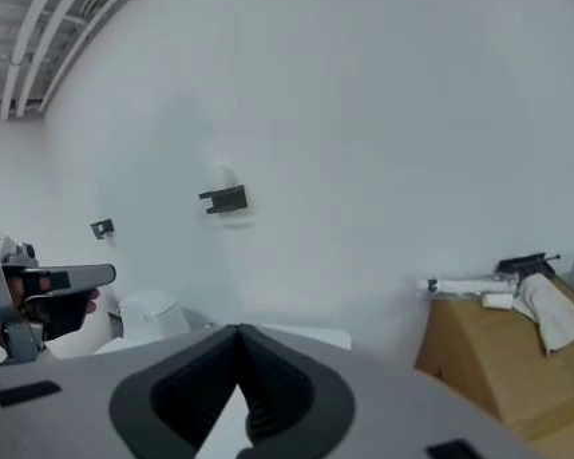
Q1. Between the point at (x=166, y=311) and the point at (x=400, y=75), which is at greater depth?
(A) the point at (x=166, y=311)
(B) the point at (x=400, y=75)
A1. (A) the point at (x=166, y=311)

Q2. Checking: how far is the point at (x=369, y=113) from my camera right now?
(A) 33.4 centimeters
(B) 63.3 centimeters
A2. (B) 63.3 centimeters

Q3. Depth reading at the point at (x=67, y=353)?
(A) 373.6 centimeters
(B) 176.4 centimeters
(C) 39.3 centimeters
(D) 83.3 centimeters
A3. (D) 83.3 centimeters

Q4. If I'm looking through this camera, how far away is the point at (x=113, y=237)?
(A) 113.5 centimeters
(B) 382.1 centimeters
(C) 208.2 centimeters
A4. (A) 113.5 centimeters

Q5. Of the two, the point at (x=212, y=142) and the point at (x=220, y=242), which is closest to the camera?
(A) the point at (x=220, y=242)
(B) the point at (x=212, y=142)
A5. (B) the point at (x=212, y=142)

